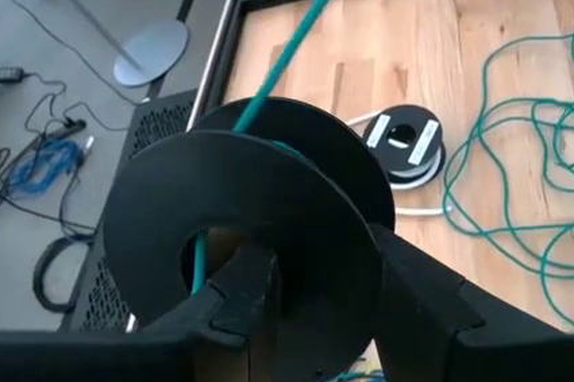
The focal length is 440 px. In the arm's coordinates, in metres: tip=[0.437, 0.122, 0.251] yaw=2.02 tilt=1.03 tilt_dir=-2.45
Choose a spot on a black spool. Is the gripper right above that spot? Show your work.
Black spool: pixel (255, 215)
Spot straight below the gripper: (327, 246)
Error right in the image ≈ -0.008 m
Error up in the image ≈ -0.004 m
Image right, in the arm's axes = (cos(yaw), sin(yaw)) = (cos(2.02), sin(2.02)) = (-0.434, 0.901)
Image up, in the arm's axes = (-sin(yaw), cos(yaw)) = (-0.901, -0.434)
Move = error right · image right + error up · image up = -0.008 · (-0.434, 0.901) + (-0.004) · (-0.901, -0.434) = (0.007, -0.005) m
New position = tip + move = (0.437, 0.122) + (0.007, -0.005) = (0.444, 0.117) m
Distance to move = √(0.007² + (-0.005)²) = 0.009 m
Lined up (within 0.02 m)? 0.009 < 0.02, so yes
